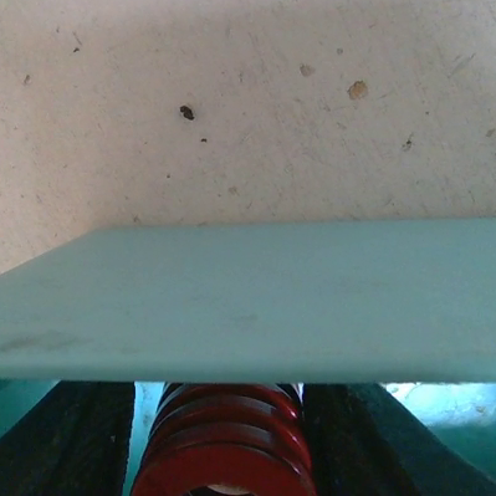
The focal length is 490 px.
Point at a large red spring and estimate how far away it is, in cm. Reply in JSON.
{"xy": [225, 453], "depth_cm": 7.1}
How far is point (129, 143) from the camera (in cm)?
11.5
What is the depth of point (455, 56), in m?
0.106
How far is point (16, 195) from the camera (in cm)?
12.0
